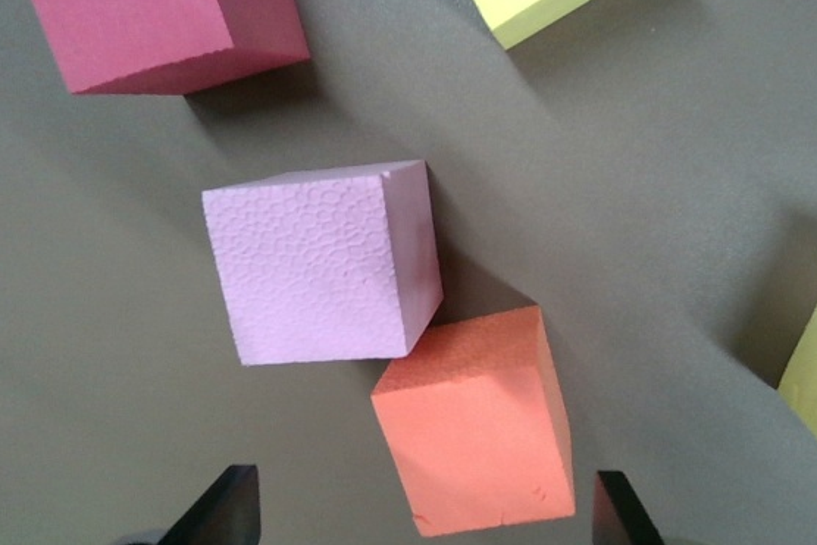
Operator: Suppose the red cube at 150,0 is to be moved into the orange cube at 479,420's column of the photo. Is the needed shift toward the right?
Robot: yes
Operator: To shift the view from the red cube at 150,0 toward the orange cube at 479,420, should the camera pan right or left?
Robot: right
